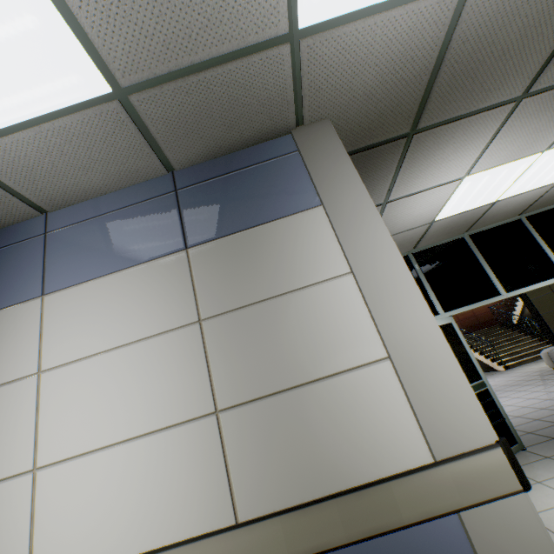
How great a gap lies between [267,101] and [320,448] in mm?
2023

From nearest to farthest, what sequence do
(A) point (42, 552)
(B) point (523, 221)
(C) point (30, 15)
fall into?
(C) point (30, 15) < (A) point (42, 552) < (B) point (523, 221)

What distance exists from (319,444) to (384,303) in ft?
2.56

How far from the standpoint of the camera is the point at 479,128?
262 centimetres

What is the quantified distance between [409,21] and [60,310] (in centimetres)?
274

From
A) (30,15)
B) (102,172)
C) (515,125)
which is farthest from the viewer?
(515,125)

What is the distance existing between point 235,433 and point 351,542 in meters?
0.65

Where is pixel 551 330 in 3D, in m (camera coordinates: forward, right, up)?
(8.61, 8.48, -1.64)

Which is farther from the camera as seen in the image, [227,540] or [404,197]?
[404,197]

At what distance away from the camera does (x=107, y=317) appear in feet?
5.63

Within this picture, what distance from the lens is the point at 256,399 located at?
1436 millimetres

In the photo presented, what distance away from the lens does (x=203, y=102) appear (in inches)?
66.4

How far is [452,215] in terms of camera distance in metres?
4.27

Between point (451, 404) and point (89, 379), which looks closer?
point (451, 404)

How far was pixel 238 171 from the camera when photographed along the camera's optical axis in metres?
2.00

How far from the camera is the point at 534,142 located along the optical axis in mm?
3095

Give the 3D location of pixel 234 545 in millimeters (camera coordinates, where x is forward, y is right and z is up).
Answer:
(1189, -183, -1146)

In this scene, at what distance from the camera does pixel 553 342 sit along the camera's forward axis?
8.65 m

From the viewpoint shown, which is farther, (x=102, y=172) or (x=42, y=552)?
(x=102, y=172)

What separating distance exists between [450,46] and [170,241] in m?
2.24

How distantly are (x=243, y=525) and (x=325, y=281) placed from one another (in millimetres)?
1211

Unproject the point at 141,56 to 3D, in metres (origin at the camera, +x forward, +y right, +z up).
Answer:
(1.40, -0.68, 1.11)

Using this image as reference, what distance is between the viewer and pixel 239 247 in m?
1.77
